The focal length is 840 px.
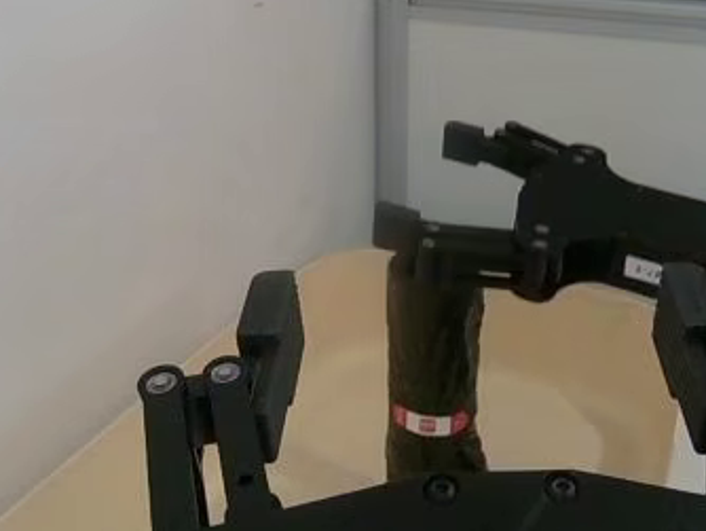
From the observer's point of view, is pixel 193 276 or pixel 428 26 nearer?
pixel 193 276

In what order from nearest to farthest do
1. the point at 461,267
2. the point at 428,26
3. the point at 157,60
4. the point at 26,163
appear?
the point at 461,267
the point at 26,163
the point at 157,60
the point at 428,26

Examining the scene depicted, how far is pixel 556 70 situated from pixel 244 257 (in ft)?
1.149

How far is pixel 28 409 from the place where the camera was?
0.499 meters

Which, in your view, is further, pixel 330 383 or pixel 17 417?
pixel 330 383

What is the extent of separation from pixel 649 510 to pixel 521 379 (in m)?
0.488

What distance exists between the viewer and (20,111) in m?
0.450

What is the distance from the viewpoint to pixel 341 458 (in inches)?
21.03

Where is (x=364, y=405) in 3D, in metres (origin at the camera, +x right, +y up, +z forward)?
(0.009, -0.094, 0.574)

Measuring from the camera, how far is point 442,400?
364 millimetres

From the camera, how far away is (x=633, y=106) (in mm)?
764

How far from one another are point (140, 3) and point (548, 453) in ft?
1.237

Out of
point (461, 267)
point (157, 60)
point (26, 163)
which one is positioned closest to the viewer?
point (461, 267)

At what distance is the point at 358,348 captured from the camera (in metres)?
0.624

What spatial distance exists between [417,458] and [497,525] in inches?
10.50

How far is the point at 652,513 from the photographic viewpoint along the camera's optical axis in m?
0.114

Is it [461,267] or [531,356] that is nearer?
[461,267]

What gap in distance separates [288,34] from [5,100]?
298mm

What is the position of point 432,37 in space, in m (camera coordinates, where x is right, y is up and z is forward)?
(0.081, 0.232, 0.835)

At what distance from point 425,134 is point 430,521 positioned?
0.776 meters

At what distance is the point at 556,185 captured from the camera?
0.324 metres

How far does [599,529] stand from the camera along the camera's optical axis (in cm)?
11.2

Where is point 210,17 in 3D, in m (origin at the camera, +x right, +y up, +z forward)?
(-0.098, 0.172, 0.586)
